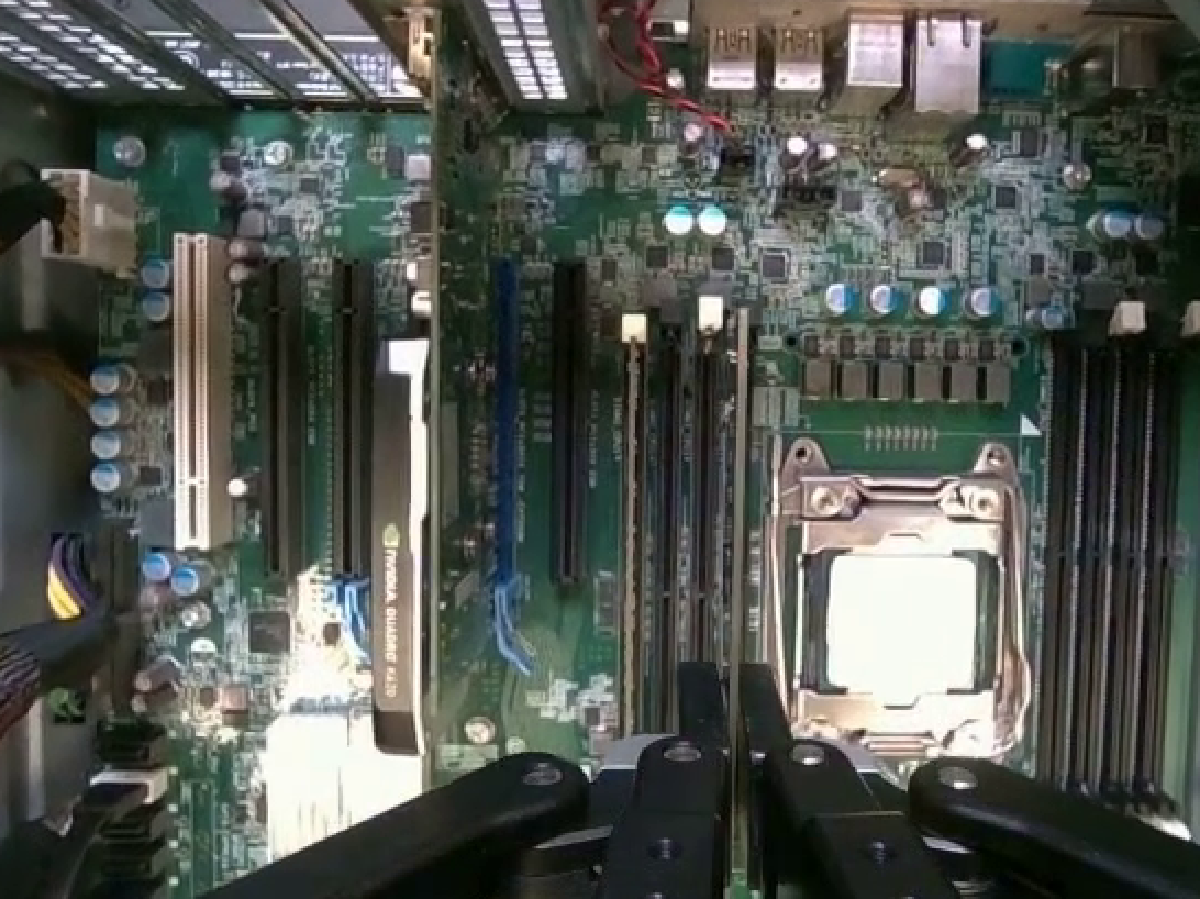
Input: Direction check: does moving the motherboard seen at [493, 416] to the CPU socket mean going left or right in the image? Format: JSON
Output: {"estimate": "right"}
Input: Is the CPU socket too wide to fit between gripper fingers opened all the way to 10 cm? Format: JSON
Output: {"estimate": false}
Input: Toward the CPU socket in the image: is the motherboard seen at [493, 416] moved up or down? Format: JSON
Output: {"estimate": "down"}
